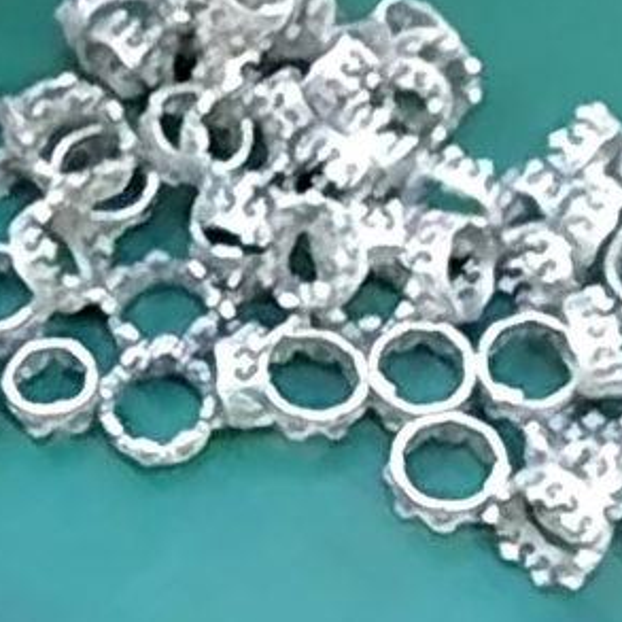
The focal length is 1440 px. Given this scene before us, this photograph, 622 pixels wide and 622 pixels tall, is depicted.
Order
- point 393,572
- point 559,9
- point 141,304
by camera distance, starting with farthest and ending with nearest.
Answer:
1. point 559,9
2. point 141,304
3. point 393,572

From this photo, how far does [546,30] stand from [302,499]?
0.606 ft

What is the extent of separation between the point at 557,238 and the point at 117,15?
0.134m

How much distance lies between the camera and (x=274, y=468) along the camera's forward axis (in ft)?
1.144

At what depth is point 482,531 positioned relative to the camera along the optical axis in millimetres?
337

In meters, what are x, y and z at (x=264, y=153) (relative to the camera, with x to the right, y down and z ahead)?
(-0.012, -0.040, 0.384)

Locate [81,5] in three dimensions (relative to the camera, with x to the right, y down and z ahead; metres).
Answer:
(-0.061, -0.081, 0.405)

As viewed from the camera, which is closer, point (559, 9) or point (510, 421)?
point (510, 421)

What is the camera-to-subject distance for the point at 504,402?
13.64 inches

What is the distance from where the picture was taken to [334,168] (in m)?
0.375

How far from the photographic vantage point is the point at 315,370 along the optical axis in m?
0.363

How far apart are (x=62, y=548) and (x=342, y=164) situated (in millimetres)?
119

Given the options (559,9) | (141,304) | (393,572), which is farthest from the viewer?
(559,9)

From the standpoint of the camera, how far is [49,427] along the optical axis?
348mm

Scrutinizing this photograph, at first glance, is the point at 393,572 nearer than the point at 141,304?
Yes

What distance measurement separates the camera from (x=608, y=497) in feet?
1.066

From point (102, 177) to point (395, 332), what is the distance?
0.084 metres

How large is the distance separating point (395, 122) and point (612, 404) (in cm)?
9.5

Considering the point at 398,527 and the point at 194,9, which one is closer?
the point at 398,527

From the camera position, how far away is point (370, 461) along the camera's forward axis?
34.8 centimetres

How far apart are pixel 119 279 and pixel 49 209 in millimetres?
24

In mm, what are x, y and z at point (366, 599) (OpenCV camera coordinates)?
(13, 68, 336)

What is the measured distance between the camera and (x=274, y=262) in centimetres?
36.7
